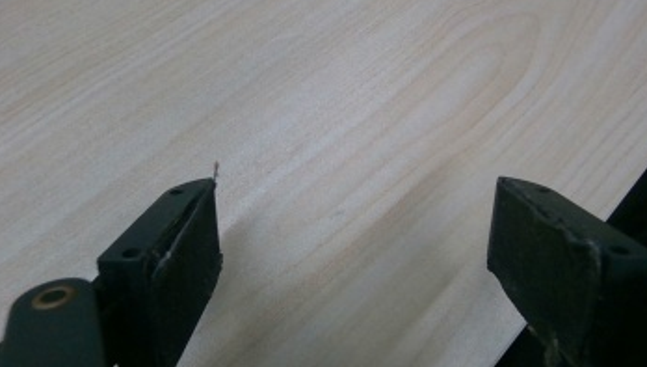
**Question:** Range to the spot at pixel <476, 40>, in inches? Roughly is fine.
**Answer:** about 6 inches

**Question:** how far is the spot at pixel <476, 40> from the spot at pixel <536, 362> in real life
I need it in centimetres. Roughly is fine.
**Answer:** about 11 centimetres

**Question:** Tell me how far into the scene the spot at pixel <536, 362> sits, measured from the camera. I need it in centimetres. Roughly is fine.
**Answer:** about 11 centimetres

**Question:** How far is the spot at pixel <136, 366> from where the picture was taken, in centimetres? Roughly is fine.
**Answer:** about 6 centimetres

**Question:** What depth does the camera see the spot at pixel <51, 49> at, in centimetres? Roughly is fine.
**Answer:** about 13 centimetres

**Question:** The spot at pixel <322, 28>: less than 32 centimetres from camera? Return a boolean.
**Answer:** true

